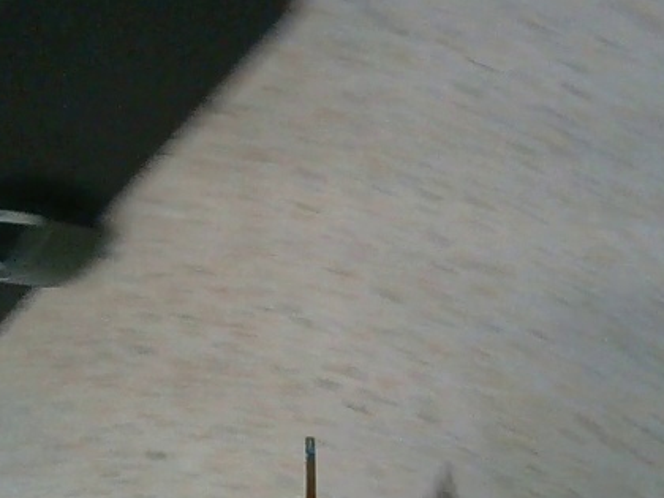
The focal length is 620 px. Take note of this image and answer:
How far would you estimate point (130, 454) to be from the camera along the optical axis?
213 millimetres

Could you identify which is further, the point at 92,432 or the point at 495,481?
the point at 92,432

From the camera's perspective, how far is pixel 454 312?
17.5cm

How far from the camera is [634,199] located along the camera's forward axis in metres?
0.161

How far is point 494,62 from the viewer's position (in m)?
0.179

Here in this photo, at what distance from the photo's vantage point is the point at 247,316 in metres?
0.201

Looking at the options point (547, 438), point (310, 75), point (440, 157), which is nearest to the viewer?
point (547, 438)

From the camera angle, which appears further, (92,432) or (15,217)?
(92,432)

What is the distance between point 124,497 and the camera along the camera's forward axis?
8.35 inches

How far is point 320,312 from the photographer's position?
19.1 centimetres

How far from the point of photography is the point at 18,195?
0.625ft

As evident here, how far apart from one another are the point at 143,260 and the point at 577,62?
0.152 metres

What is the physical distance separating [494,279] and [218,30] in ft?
0.358

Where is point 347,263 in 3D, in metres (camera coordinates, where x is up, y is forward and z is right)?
(-0.005, 0.189, 0.004)

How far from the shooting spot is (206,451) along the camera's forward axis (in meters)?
0.201

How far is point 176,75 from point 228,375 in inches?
3.80

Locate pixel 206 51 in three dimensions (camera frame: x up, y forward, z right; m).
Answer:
(0.060, 0.193, -0.039)

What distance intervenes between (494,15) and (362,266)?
8.0 centimetres

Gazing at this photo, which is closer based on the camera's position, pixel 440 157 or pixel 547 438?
pixel 547 438

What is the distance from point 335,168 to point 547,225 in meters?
0.065

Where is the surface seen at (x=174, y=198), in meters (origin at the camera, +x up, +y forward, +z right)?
(0.018, 0.218, -0.055)

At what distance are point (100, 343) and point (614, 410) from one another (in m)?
0.172

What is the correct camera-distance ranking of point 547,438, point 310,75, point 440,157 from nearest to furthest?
1. point 547,438
2. point 440,157
3. point 310,75
